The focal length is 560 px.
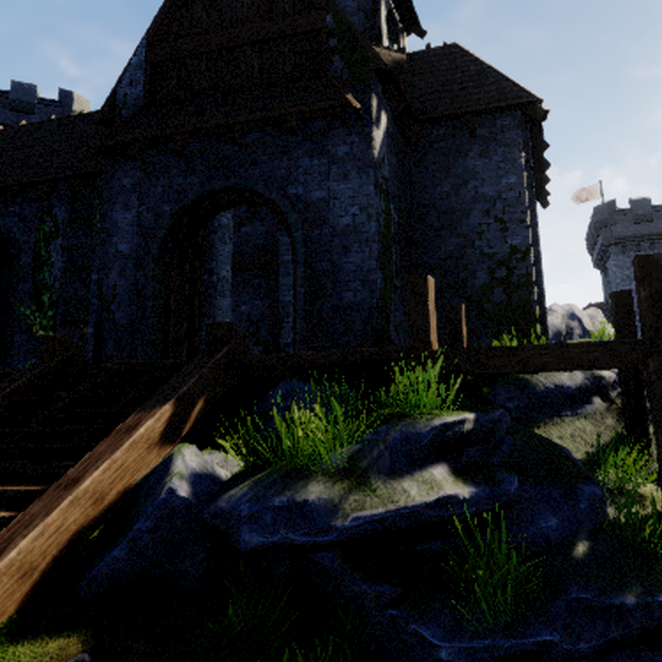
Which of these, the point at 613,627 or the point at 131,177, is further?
the point at 131,177

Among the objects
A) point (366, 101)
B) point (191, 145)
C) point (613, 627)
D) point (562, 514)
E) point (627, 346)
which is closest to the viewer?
point (613, 627)

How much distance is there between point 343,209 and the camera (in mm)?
10970

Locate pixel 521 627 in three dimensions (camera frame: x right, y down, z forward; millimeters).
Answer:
(1660, 2512, 4960)

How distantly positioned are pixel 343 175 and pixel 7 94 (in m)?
33.4

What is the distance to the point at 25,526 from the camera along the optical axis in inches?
222

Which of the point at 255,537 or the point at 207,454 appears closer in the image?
the point at 255,537

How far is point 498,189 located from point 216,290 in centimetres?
779

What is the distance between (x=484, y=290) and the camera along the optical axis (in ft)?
42.0

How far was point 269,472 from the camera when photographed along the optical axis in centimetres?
601

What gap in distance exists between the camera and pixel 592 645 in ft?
16.7

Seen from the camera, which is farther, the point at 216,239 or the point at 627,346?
the point at 216,239

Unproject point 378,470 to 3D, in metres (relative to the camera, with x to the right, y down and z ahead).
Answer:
(0.49, 1.32, 5.65)

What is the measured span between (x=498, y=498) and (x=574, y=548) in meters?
0.97

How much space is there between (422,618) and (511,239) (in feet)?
31.1

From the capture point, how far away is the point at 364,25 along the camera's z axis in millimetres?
15662

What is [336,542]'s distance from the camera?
5.24 m

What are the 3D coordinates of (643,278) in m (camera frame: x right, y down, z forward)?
(3.88, -0.67, 6.54)

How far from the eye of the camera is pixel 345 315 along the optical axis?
10784mm

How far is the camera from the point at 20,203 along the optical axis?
59.9 feet

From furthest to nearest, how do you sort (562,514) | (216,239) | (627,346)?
(216,239) → (627,346) → (562,514)

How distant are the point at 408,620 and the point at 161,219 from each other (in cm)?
992

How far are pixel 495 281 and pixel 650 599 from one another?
8.39m
